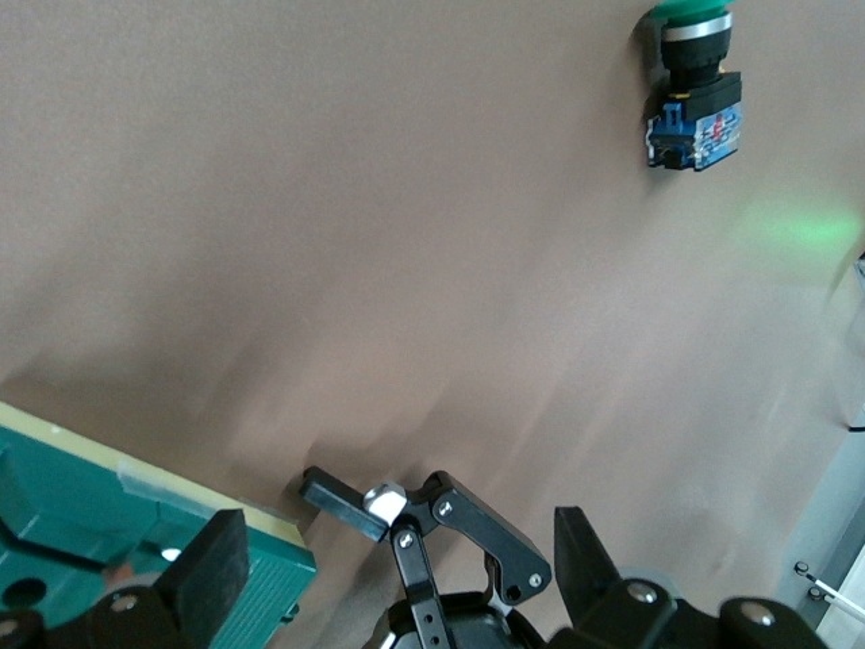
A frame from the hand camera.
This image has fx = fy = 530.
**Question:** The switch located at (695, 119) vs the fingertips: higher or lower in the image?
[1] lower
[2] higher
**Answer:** 2

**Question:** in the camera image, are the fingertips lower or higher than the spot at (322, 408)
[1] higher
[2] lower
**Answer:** 2

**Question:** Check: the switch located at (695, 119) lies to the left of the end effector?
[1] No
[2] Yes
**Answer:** 1

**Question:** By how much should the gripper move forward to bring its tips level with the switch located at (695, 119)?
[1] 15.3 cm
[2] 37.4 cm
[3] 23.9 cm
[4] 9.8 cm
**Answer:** 4

